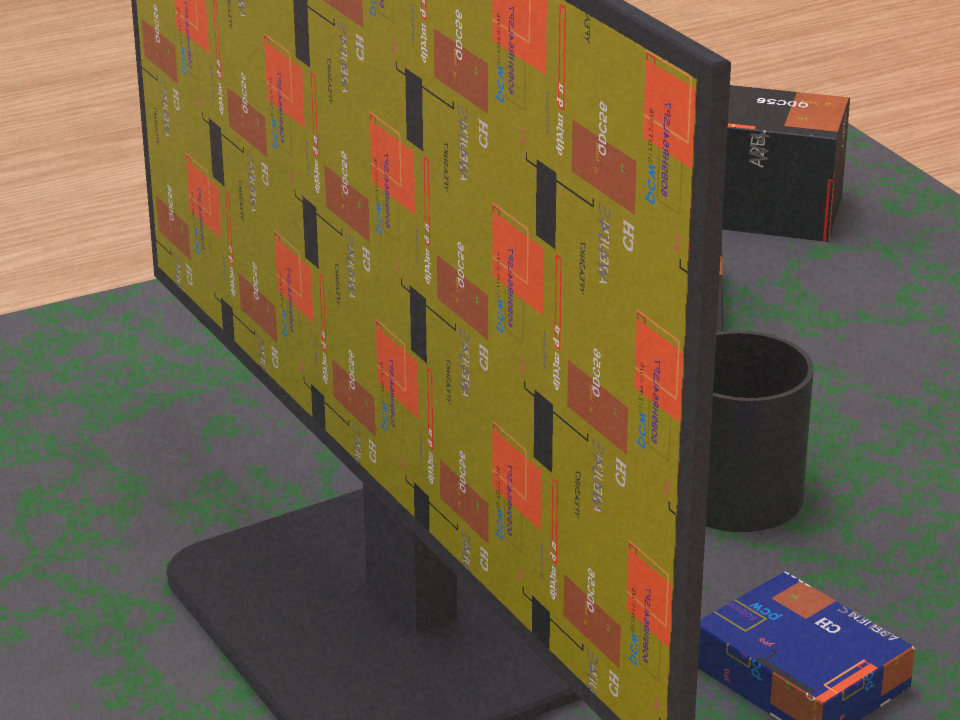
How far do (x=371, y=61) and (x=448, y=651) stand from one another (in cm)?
32.4

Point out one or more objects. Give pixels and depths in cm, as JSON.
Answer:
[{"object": "monitor", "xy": [452, 340], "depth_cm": 108.0}]

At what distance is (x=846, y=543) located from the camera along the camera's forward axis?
4.334ft

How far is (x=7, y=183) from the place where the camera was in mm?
3172

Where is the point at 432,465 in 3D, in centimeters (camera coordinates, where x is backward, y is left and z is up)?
(-113.6, 2.3, -5.1)

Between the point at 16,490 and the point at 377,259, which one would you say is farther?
the point at 16,490

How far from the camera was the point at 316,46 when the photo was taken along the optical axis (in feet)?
3.69

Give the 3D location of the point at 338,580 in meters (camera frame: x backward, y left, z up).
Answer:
(-1.275, 0.077, -0.120)

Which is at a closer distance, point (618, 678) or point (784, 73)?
point (618, 678)

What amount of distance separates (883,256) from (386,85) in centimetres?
63.8

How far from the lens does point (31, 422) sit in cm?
143.5

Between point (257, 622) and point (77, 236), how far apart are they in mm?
1863

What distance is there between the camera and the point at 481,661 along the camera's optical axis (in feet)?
3.98

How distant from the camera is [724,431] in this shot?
51.16 inches

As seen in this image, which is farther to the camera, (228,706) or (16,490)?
(16,490)

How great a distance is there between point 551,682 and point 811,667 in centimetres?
13.2

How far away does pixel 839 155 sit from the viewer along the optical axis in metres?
1.63

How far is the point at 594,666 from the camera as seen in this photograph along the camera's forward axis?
41.06 inches
